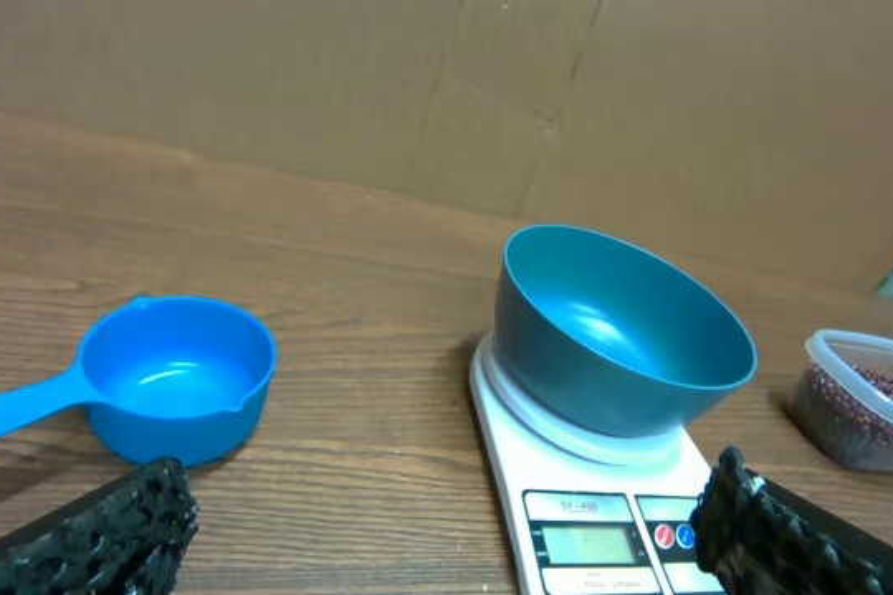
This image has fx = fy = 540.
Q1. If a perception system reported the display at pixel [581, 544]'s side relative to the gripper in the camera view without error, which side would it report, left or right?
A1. Right.

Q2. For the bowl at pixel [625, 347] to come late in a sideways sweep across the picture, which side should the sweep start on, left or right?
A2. Left.

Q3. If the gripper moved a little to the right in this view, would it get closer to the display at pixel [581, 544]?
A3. Yes.

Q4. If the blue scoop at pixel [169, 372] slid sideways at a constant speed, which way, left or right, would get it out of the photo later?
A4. Right.

